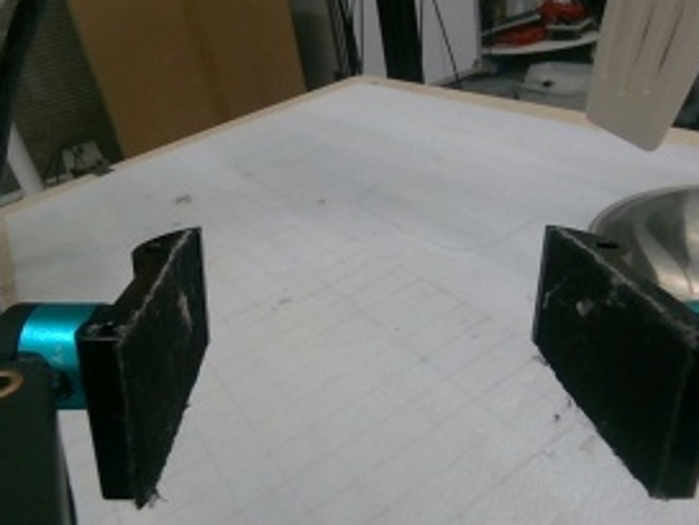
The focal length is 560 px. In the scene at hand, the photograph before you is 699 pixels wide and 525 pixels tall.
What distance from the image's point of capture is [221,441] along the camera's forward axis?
0.279 meters

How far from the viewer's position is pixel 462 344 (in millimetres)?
309

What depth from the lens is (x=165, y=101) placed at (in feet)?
6.240

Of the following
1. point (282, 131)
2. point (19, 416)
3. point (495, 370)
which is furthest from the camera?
point (282, 131)

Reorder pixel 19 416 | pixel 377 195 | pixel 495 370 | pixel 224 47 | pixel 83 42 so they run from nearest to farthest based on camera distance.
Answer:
pixel 19 416, pixel 495 370, pixel 377 195, pixel 83 42, pixel 224 47

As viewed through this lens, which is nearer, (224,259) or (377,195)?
(224,259)

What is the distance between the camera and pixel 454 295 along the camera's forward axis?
34.6 centimetres

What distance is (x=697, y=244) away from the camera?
13.22 inches

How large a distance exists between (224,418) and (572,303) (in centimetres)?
23.5

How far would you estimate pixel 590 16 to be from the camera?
2720 millimetres

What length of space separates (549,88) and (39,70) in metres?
2.236

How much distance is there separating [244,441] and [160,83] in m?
1.847

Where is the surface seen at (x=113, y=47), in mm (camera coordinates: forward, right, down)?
(1765, -779, -710)

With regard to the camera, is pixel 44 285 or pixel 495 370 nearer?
pixel 495 370

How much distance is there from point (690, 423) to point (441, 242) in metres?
0.332

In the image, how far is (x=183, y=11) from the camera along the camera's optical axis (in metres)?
1.810

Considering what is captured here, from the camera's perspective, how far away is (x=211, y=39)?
1.888 metres

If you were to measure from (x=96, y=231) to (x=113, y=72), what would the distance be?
1.506m

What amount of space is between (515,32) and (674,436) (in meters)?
3.039

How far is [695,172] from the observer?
418 millimetres

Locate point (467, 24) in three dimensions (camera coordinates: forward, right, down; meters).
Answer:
(2.463, 0.517, -1.057)

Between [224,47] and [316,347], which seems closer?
[316,347]

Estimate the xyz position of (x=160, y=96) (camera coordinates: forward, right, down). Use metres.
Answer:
(1.886, -0.663, -0.581)
